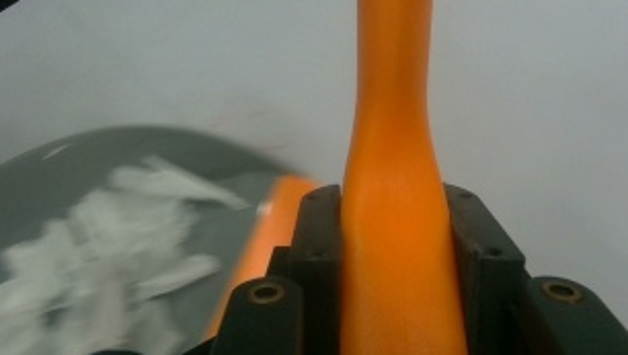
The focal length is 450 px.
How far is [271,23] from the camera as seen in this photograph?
266 millimetres

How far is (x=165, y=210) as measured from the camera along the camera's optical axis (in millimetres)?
209

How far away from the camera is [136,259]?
0.654 feet

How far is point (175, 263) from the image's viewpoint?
193mm

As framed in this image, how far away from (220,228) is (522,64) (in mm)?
153

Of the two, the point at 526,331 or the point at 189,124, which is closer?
the point at 526,331

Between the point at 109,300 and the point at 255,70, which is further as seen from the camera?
the point at 255,70

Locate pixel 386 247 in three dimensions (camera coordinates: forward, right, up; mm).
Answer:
(81, 13, -13)

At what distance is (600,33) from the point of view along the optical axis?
0.635ft

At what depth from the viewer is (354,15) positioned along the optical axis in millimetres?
249

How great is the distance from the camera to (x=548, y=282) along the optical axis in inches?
2.72

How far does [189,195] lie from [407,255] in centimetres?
15.0

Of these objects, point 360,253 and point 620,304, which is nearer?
point 360,253

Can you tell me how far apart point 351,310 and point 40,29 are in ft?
1.172

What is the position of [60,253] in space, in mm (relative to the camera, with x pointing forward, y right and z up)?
(212, -116, -35)

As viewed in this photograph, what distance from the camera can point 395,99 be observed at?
100 mm

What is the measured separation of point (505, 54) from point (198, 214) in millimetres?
159

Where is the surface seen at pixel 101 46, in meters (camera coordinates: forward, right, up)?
(0.305, -0.138, 0.085)

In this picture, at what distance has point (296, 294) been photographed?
70 millimetres

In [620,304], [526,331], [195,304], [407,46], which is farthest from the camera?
[195,304]

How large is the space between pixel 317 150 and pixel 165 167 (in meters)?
0.076

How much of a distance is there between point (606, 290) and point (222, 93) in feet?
0.648

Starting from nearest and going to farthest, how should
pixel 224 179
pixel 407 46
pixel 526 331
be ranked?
pixel 526 331, pixel 407 46, pixel 224 179
